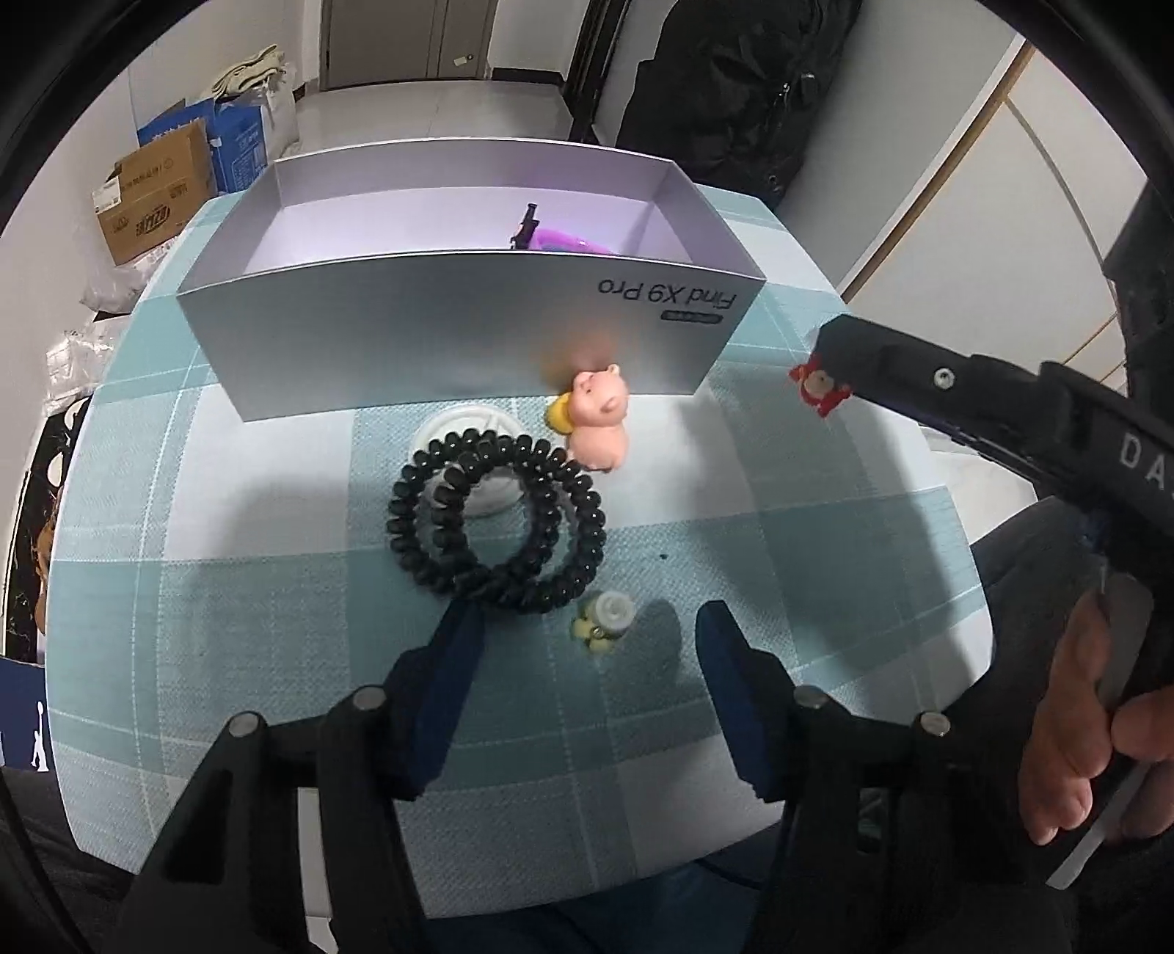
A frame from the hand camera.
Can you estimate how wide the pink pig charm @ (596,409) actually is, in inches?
Around 0.7 inches across.
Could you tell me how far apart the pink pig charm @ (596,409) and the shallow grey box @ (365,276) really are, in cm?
Straight line: 8.1 centimetres.
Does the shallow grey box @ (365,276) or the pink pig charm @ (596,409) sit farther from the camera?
Looks like the pink pig charm.
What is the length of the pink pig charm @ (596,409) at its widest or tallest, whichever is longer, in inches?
My estimate is 1.3 inches.
